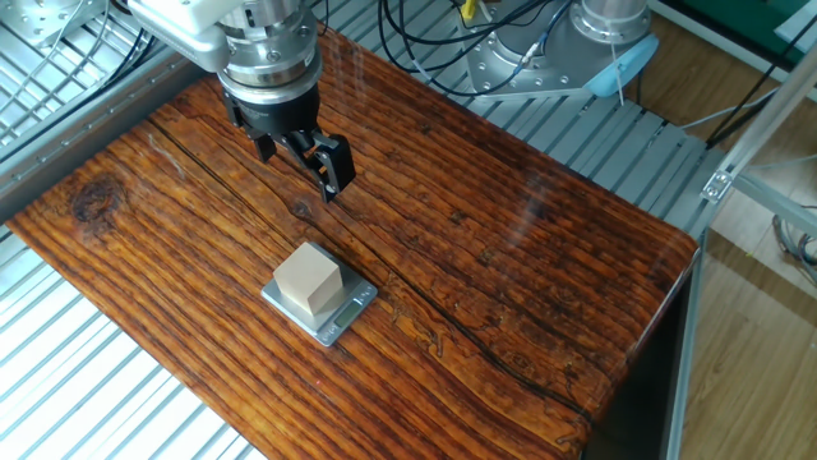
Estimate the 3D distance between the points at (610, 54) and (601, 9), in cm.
7.4
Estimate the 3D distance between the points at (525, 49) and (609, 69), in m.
0.17
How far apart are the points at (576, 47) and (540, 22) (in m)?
0.08
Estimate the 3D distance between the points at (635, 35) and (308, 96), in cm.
53.0
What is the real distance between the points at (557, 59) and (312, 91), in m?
0.53
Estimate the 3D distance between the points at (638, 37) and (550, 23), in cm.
13.6
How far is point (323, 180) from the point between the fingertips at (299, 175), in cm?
7.3
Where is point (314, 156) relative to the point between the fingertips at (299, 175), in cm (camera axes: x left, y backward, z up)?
-2.8, 6.8, 1.3
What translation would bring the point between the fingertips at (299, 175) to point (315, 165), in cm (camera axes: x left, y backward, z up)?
-2.9, 6.9, 0.4
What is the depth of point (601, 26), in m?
0.82
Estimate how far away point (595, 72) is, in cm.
87.4
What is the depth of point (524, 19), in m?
0.93
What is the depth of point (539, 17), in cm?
90.9
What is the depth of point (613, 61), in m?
0.85
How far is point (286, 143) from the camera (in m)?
0.56
